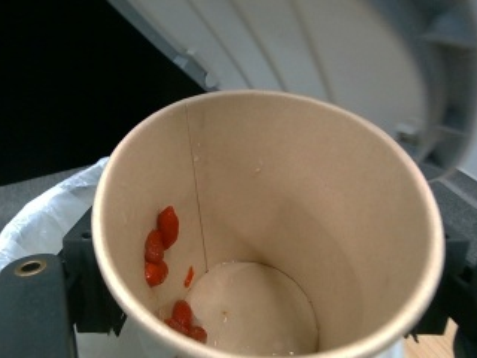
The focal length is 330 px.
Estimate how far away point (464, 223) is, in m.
1.265
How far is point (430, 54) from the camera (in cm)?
8.3
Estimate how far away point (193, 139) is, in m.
0.106
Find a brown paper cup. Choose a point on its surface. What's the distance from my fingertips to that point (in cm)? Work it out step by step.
Where the fingertips would meet: at (243, 197), depth: about 11.2 cm
Brown paper cup: at (292, 185), depth: about 12.4 cm
Ahead = object depth - fingertip depth = 12.4 - 11.2 = 1.2 cm
Right of the fingertips: about 2.0 cm
Down from the fingertips: about -0.4 cm
Straight-line distance = sqrt(ahead^2 + right^2 + down^2) = sqrt(1.2^2 + 2.0^2 + (-0.4)^2) = 2.4 cm
